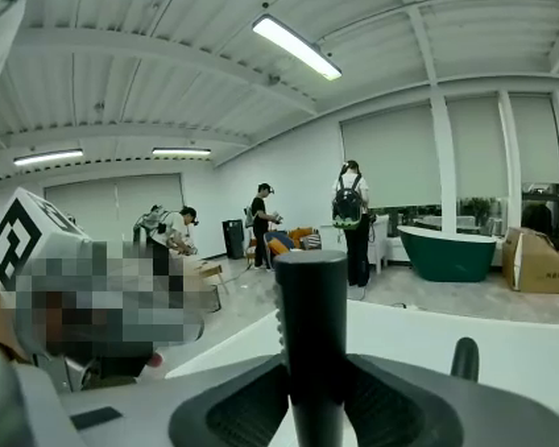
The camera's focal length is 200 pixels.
the green tub near <479, 245> depth value - 4.8 ft
the spot at <497, 228> range from camera - 5.7 ft
the spot at <466, 331> → the green tub near <479, 245> length - 6.0 ft
farther one between the spot at <466, 331> and the spot at <502, 282> - the spot at <502, 282>
